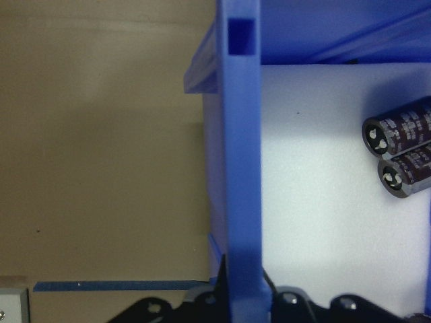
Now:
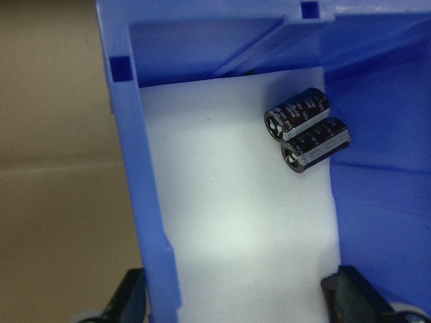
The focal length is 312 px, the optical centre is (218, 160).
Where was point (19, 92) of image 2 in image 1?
out of view
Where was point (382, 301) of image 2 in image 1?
on the gripper
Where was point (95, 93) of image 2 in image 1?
out of view
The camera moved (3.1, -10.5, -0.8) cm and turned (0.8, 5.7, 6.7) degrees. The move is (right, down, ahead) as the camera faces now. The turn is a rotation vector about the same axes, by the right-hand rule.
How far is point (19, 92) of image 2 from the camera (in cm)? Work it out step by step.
Match in image 1: out of view, so can't triangulate
Depth by eye: about 27.0 cm
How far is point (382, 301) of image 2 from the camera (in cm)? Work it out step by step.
Match in image 1: it moves with the camera, so can't triangulate
Depth by eye: about 11.4 cm
